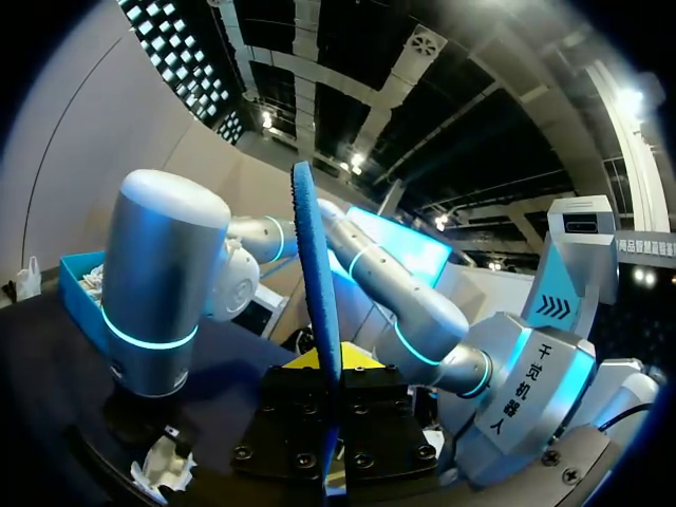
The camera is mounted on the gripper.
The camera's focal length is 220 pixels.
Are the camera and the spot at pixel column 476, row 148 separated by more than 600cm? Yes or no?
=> No.
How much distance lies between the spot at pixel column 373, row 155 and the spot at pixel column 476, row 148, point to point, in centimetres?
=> Close to 337.7cm.
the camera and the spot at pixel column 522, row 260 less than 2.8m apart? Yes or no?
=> No.
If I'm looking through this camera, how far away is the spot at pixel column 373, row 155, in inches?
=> It's 258.1in away.
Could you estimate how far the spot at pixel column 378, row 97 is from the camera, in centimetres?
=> The depth is 398.9cm.
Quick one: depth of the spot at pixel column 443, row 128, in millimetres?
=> 4117mm, roughly.
